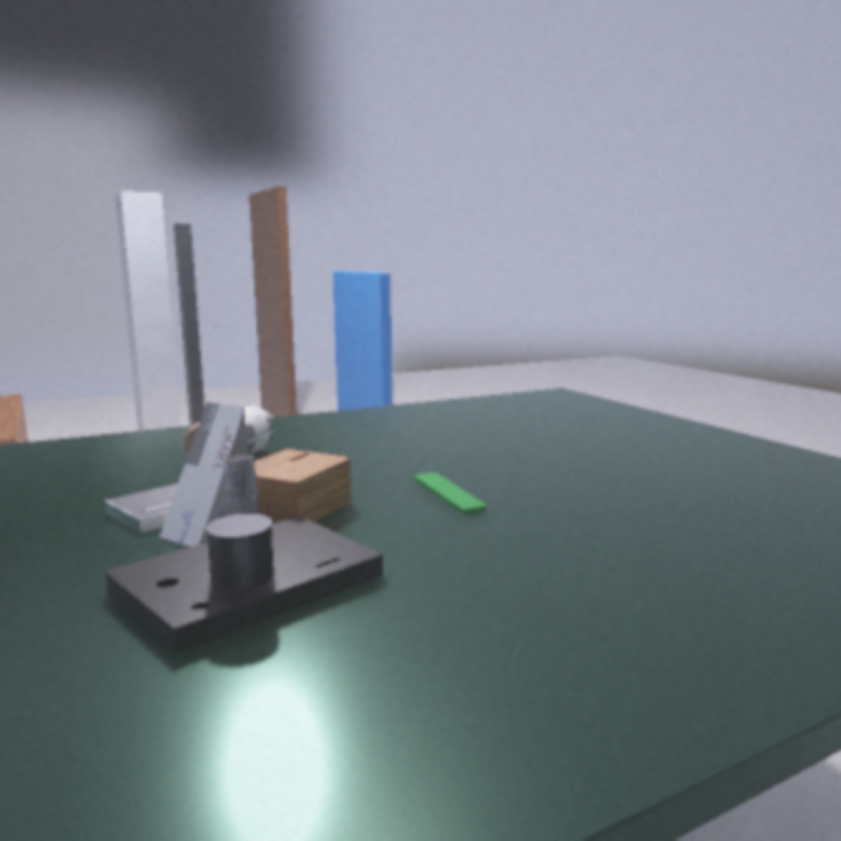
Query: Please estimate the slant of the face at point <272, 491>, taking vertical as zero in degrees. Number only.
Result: 1
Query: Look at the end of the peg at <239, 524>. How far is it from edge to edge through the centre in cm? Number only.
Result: 5.1
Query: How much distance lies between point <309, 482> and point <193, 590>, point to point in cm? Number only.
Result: 21.0
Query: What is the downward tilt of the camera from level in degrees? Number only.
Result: 13
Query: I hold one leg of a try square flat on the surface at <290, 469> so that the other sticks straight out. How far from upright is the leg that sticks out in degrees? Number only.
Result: 0
